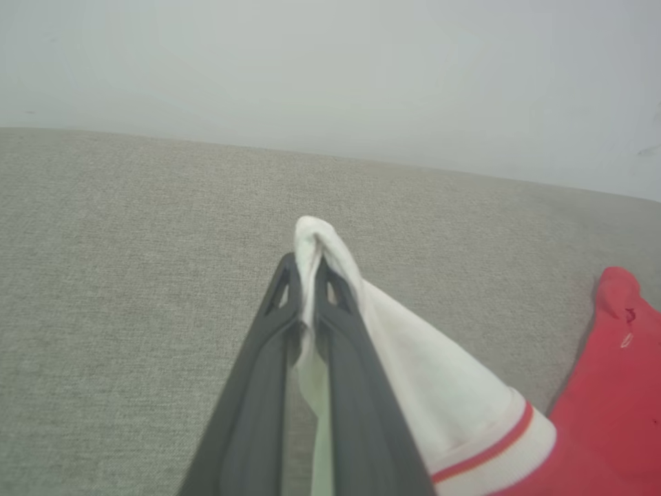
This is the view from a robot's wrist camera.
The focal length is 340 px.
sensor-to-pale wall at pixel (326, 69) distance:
49.4 centimetres
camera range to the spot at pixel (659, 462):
18.9 centimetres
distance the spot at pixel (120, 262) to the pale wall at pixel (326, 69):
41.1 centimetres
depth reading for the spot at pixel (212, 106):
51.2 centimetres
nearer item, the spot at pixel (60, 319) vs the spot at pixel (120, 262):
the spot at pixel (60, 319)
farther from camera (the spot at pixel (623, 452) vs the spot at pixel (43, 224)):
the spot at pixel (43, 224)
